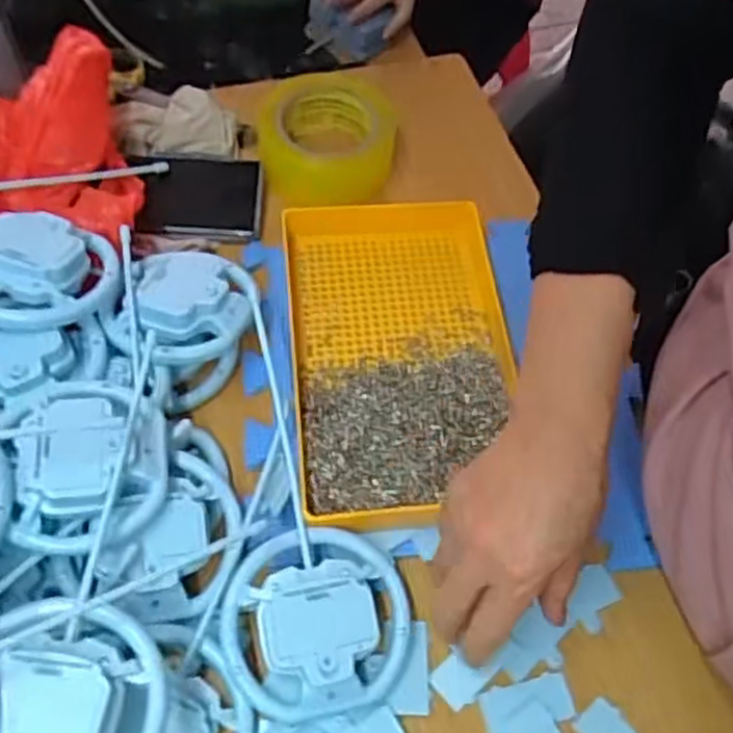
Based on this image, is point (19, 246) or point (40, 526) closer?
point (40, 526)

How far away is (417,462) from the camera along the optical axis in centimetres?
49.5

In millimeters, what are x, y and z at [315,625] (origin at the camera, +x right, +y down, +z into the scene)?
(-28, 141, 432)

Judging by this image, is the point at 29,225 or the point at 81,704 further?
the point at 29,225

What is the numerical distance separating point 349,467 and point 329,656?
0.380 ft

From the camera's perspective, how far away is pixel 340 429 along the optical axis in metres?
0.510

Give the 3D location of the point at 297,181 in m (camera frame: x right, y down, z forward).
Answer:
(-0.057, -0.154, 0.655)

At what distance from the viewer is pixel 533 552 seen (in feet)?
1.307

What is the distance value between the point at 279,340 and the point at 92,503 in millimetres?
171

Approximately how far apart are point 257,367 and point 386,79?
0.366 m

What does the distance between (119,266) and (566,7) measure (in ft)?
8.006

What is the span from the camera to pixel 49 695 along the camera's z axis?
0.356 m

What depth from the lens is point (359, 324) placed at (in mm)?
576

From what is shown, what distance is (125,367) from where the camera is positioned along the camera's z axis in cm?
51.8

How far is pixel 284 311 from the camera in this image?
0.572 m

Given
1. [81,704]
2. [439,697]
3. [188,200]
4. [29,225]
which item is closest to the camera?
[81,704]

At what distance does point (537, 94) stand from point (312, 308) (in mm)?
949

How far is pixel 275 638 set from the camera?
42.8cm

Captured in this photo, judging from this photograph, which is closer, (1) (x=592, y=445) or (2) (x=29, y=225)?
(1) (x=592, y=445)

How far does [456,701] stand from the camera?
453 mm

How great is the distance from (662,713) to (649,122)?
33.4cm

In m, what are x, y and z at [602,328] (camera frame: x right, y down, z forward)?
(0.120, -0.020, 0.395)

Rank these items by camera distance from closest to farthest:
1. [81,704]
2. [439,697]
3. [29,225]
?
1. [81,704]
2. [439,697]
3. [29,225]
